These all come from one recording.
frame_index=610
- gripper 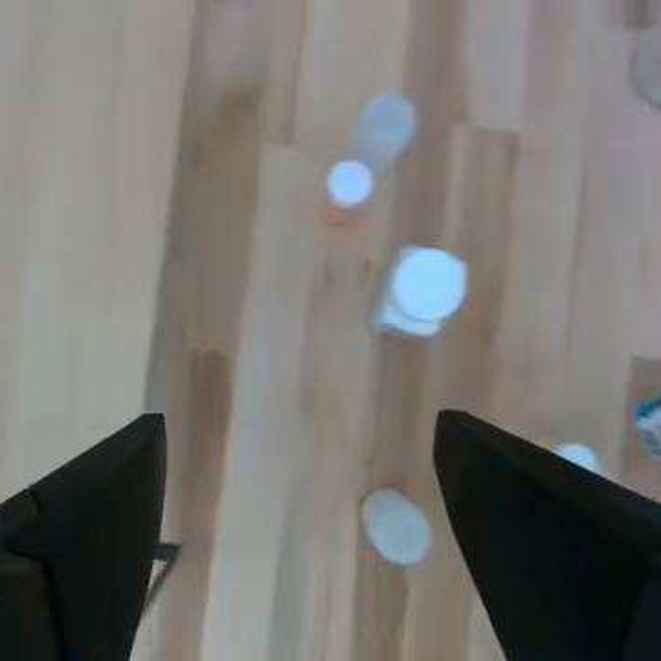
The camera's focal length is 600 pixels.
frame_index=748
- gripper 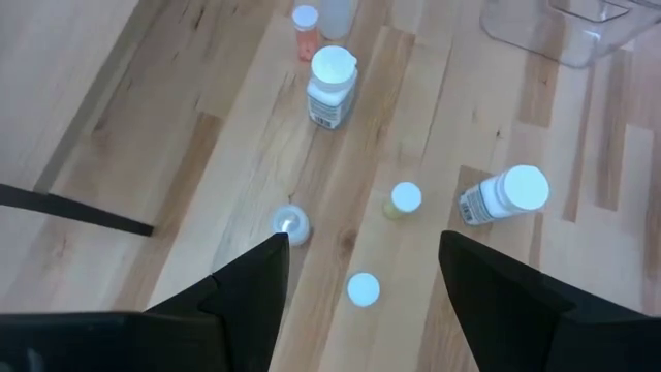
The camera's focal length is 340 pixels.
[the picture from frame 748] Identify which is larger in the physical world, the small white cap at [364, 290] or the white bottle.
the white bottle
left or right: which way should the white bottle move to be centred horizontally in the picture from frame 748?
left
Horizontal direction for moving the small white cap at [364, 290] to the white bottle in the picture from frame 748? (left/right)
right
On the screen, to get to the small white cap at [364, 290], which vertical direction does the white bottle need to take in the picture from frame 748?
down
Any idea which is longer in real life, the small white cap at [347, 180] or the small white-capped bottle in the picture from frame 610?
the small white-capped bottle
